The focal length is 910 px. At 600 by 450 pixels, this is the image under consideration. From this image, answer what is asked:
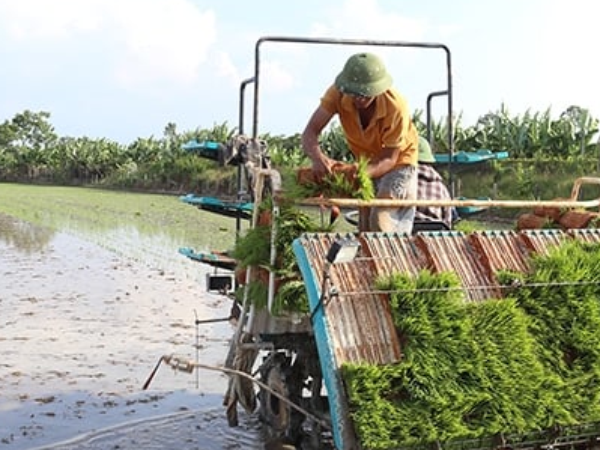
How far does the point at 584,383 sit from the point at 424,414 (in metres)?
0.88

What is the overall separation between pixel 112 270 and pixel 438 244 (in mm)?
12408

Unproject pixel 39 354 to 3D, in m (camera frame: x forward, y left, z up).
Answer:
(9.54, 2.62, -1.31)

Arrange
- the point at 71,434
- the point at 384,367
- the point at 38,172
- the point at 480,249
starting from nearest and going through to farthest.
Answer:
the point at 384,367 → the point at 480,249 → the point at 71,434 → the point at 38,172

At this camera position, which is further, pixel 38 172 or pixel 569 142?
pixel 38 172

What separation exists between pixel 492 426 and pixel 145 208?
3191 centimetres

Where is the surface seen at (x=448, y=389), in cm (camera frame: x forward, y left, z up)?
(411, -68, -74)

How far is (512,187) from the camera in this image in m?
27.9

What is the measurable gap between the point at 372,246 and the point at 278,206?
2.14 ft

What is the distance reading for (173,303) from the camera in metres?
12.9

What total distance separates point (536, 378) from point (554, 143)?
82.4ft

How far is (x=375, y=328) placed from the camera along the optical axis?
169 inches

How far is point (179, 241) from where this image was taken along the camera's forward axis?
21921mm

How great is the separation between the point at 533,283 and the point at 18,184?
208 feet

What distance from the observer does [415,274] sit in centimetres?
451

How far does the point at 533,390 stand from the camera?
4205 millimetres

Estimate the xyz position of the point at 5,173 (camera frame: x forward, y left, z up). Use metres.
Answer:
(71.15, 22.09, 3.85)

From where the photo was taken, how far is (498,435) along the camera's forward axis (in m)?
4.08

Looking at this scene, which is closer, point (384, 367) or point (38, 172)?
point (384, 367)

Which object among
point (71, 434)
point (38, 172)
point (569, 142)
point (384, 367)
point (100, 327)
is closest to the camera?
point (384, 367)

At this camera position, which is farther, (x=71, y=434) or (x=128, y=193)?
(x=128, y=193)

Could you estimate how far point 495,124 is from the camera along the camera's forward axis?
30.4 metres

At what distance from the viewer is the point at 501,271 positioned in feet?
15.2
